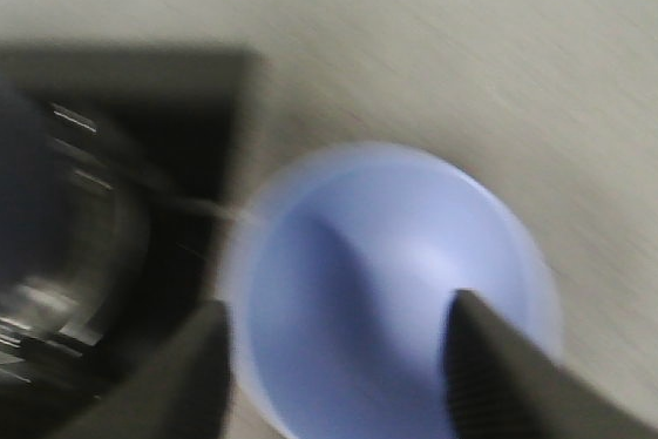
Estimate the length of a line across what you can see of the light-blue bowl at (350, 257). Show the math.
Real span ≈ 14.7 cm
Edges: (278, 429), (484, 188)
Span in the image = √((484 - 278)² + (429 - 188)²) = 317 px
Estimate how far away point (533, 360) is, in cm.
8.5
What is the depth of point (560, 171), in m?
0.359
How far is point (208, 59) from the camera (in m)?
0.454
